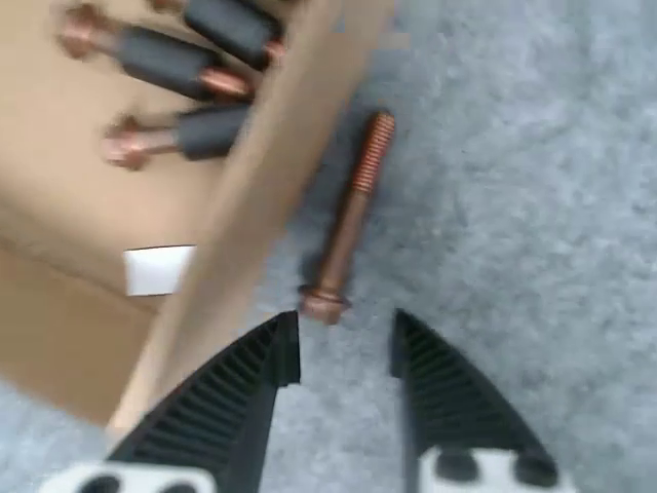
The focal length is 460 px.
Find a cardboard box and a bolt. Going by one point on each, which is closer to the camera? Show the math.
Cardboard box: pixel (258, 204), depth: about 12.6 cm
Bolt: pixel (348, 222), depth: about 16.0 cm
Compare the depths: 12.6 < 16.0
Closer: cardboard box
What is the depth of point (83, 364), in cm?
14.1
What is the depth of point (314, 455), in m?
0.181
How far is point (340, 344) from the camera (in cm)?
17.5
